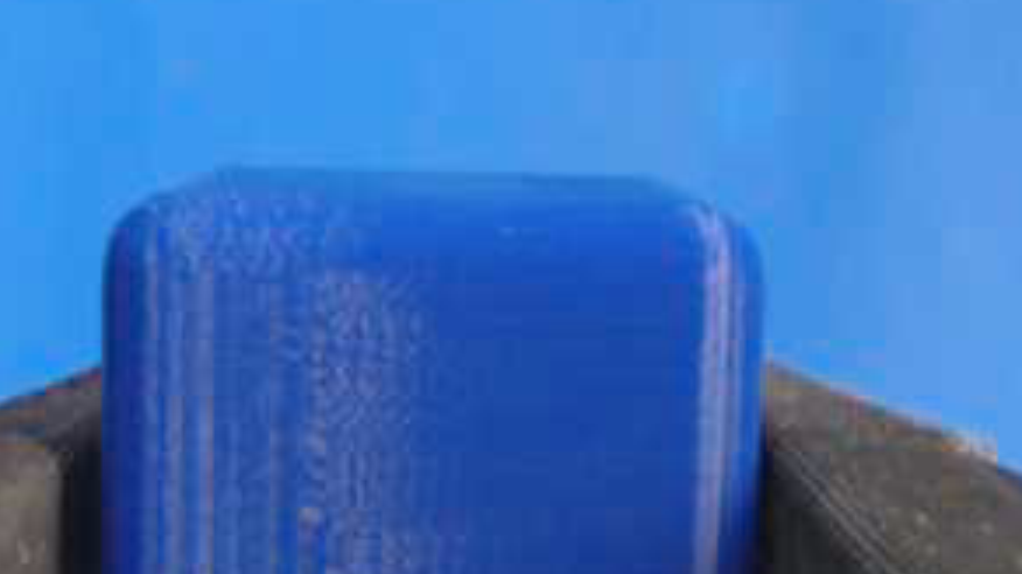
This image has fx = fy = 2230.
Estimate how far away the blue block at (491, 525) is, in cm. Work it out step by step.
Real size: about 3.7 cm
Endpoints: (108, 515), (755, 532)
Size in the image = sqrt((755 - 108)^2 + (532 - 515)^2) = 647 px
Depth = focal length * real size / size in the image = 2230 * 3.7 / 647 = 12.8 cm
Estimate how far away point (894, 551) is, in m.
0.11
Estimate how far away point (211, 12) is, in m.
0.35
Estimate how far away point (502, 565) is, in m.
0.12
